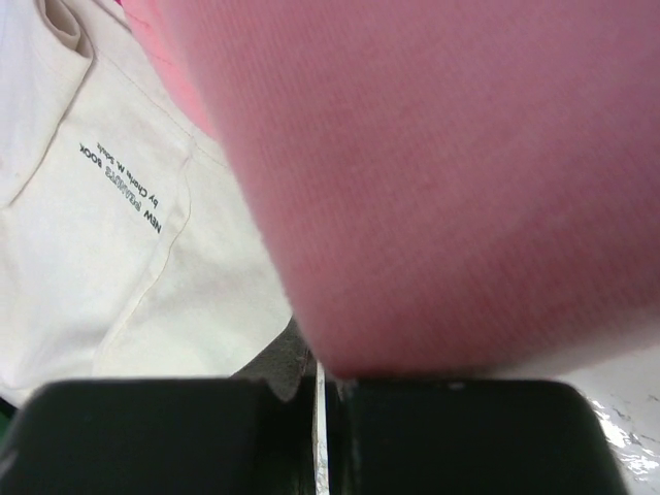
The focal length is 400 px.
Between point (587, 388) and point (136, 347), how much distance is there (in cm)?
24.6

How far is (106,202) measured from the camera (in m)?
0.245

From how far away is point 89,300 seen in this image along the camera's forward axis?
285mm

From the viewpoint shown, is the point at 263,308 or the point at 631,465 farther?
the point at 263,308

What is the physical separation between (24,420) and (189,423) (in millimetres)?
14

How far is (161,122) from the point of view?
0.199 metres

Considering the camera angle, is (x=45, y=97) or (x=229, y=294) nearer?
(x=229, y=294)

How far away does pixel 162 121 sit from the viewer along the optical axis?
199 millimetres

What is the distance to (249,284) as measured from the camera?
18.7cm

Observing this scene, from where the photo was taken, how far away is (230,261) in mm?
191

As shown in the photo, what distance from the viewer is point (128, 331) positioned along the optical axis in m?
0.261

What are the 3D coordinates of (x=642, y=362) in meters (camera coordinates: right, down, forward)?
(0.084, 0.031, 0.107)

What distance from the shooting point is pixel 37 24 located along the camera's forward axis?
24.7 cm

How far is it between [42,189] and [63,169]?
40 mm

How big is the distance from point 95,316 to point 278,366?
254 millimetres

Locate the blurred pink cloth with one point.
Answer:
(443, 186)

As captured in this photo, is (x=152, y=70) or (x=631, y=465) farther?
(x=152, y=70)

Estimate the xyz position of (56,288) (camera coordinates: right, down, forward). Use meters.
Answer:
(-0.214, 0.031, 0.314)
